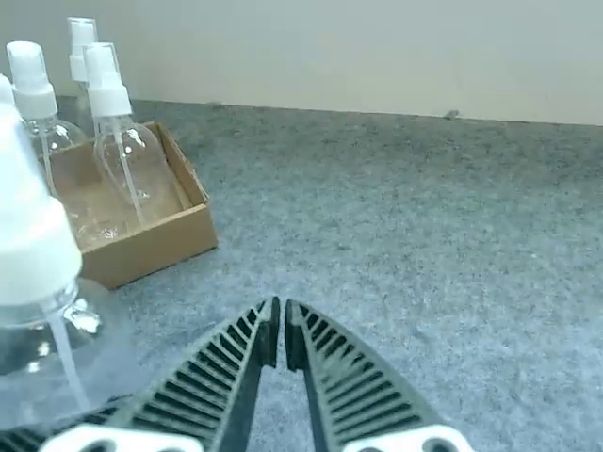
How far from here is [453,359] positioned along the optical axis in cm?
24.2

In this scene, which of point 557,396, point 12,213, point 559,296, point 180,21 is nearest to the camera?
point 12,213

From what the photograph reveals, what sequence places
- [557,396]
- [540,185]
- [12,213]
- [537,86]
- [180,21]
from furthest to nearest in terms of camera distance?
1. [180,21]
2. [537,86]
3. [540,185]
4. [557,396]
5. [12,213]

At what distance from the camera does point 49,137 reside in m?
0.28

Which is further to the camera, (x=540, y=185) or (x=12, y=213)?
(x=540, y=185)

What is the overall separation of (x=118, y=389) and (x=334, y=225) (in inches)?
8.92

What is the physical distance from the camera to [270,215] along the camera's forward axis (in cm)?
34.7

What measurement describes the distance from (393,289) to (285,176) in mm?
157

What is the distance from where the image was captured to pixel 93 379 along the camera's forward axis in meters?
0.12

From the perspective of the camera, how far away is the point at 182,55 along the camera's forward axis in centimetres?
48.0

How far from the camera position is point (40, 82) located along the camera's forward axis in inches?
10.21

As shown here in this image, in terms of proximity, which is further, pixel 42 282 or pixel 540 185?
pixel 540 185

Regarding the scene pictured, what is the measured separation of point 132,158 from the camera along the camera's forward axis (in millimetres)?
274

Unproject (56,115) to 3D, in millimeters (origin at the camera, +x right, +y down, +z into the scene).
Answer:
(-169, -74, 281)

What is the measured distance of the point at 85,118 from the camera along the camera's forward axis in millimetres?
318

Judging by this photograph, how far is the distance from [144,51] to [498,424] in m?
0.50

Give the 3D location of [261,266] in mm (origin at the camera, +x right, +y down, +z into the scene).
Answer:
(-37, 29, 305)

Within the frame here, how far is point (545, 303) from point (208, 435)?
25.0 cm

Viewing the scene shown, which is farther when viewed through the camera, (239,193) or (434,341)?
(239,193)

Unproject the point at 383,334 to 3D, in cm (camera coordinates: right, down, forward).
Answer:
(4.3, 6.5, 25.6)

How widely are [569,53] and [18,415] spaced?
45.2 cm

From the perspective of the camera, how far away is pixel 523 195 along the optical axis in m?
0.34

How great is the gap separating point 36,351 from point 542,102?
44.5cm
